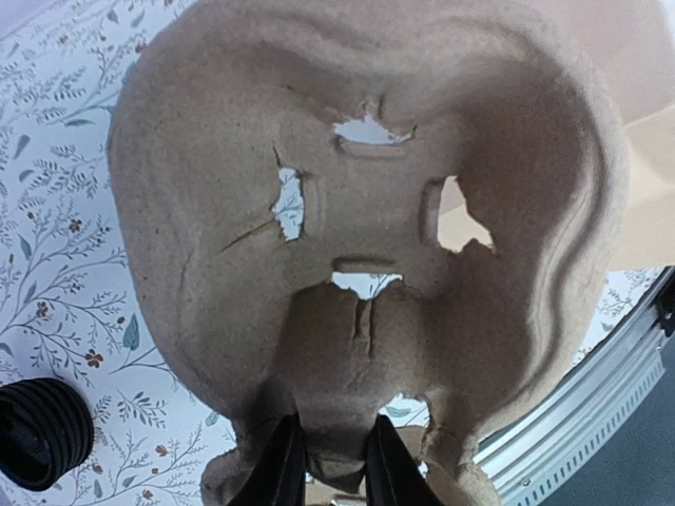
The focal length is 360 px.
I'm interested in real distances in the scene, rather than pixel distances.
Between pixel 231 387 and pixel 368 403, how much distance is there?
0.117 ft

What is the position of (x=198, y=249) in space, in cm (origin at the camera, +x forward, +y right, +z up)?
(7.6, -3.0, 0.0)

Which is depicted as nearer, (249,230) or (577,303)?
(577,303)

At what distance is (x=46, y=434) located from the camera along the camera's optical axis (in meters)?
0.183

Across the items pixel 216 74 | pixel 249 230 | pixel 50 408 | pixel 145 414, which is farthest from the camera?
pixel 145 414

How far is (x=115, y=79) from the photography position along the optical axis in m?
0.305

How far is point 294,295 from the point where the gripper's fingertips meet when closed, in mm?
41

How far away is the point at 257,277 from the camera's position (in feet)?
0.307

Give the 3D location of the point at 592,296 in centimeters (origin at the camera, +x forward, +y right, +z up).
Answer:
(6.4, 5.6, -1.1)

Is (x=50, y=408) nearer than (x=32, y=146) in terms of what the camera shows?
Yes

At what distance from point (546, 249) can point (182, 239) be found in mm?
76

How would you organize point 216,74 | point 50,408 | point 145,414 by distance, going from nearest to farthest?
point 216,74
point 50,408
point 145,414

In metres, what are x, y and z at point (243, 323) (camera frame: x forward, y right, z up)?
(0.091, -0.024, -0.020)

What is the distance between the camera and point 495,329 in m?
0.082

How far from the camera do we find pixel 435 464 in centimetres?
9.1

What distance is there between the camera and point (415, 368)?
9.1 cm

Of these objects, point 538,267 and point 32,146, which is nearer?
point 538,267

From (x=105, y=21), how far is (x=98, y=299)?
32.6cm

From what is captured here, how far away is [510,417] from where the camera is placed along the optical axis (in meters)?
0.079

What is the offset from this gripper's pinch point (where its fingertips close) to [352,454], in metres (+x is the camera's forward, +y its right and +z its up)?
(-0.007, 0.005, -0.004)

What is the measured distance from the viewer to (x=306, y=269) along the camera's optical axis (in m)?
0.102

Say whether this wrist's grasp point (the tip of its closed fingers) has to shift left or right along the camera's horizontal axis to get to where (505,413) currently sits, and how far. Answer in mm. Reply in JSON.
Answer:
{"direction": "right", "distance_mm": 44}

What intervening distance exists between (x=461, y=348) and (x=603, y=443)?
45.0 centimetres

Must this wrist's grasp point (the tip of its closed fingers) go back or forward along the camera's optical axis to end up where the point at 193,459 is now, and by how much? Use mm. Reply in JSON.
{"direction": "forward", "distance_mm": 177}

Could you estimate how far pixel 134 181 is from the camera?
6.4 cm

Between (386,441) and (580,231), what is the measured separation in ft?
0.209
